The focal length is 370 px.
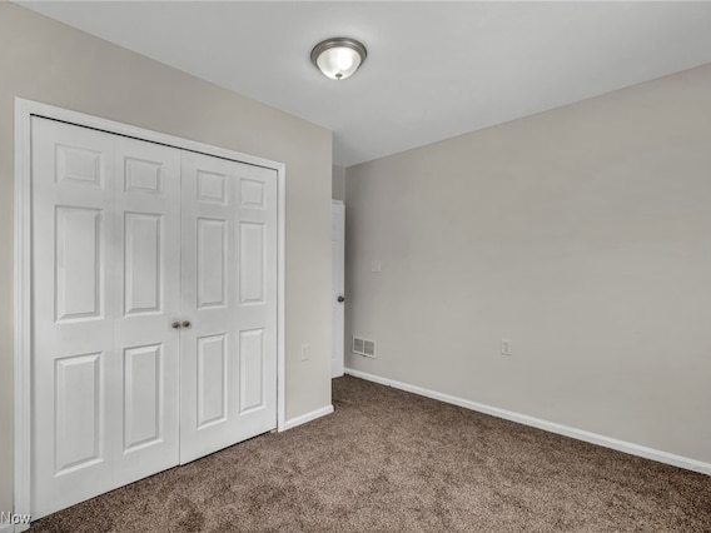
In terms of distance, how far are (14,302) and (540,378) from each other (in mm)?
3350

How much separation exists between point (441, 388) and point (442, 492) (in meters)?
1.53

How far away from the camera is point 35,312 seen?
5.91ft

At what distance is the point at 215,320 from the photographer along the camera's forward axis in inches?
97.8

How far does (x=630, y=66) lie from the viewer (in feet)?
7.32

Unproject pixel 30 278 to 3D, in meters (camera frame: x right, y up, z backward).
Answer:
(-1.55, -0.06, -1.78)

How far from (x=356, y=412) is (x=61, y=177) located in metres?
2.64

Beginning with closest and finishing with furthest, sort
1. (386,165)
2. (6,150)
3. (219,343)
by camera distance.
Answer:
1. (6,150)
2. (219,343)
3. (386,165)

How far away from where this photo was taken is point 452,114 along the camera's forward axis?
9.68ft

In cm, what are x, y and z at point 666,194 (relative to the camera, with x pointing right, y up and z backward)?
(202, 47, -234)

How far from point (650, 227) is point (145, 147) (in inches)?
127

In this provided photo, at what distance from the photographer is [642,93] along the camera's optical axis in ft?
7.93

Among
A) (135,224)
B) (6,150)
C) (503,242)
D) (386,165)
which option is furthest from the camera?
(386,165)

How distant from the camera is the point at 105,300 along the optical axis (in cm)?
201

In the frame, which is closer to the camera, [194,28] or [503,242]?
[194,28]

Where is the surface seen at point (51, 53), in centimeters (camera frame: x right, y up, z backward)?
(-151, 106, -185)

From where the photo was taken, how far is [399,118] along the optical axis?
9.93 ft

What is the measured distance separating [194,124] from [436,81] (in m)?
1.60

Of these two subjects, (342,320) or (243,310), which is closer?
(243,310)

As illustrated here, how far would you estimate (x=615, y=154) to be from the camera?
2.52 m

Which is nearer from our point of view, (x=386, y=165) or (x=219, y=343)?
(x=219, y=343)

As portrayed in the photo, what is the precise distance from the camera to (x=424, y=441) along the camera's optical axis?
266 cm

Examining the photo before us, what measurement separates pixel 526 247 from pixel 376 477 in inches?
81.3
